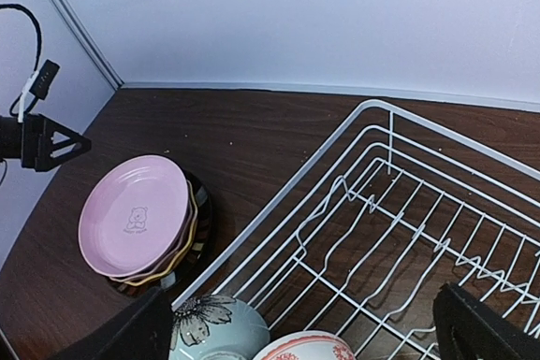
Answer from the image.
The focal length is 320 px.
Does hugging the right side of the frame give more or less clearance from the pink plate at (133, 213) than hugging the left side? more
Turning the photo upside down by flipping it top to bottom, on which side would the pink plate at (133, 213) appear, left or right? left
